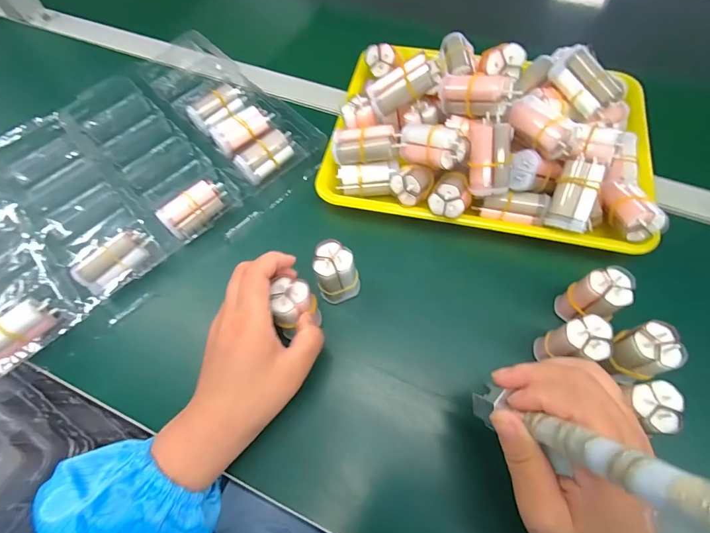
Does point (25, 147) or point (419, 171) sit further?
point (25, 147)

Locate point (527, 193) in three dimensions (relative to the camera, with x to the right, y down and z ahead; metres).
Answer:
(0.169, -0.071, 0.367)

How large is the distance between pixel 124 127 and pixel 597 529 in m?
0.620

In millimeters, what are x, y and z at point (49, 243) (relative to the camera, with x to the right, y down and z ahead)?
(-327, -24, 411)

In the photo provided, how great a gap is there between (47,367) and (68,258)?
0.357ft

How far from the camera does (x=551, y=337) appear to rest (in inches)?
12.11

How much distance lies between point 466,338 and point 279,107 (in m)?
0.360

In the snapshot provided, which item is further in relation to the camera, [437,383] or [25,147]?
[25,147]

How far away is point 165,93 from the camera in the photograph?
0.529 m

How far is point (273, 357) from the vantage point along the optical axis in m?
0.273

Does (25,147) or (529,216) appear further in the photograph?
(25,147)

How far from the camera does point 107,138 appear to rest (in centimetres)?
48.7

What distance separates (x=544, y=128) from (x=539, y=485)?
0.926ft

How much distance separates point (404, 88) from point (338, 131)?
77mm

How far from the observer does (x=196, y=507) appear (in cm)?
26.2

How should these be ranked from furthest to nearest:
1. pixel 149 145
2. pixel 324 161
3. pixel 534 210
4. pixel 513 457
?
pixel 149 145
pixel 324 161
pixel 534 210
pixel 513 457

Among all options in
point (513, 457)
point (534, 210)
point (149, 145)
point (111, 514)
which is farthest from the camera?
point (149, 145)

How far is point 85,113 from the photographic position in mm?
518

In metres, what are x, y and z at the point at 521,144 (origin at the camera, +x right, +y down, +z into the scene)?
(0.166, -0.121, 0.376)

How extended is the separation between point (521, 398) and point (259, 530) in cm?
35.7

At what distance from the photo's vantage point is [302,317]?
30.7 cm

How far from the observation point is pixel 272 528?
417 mm

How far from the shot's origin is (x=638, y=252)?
35.1 centimetres
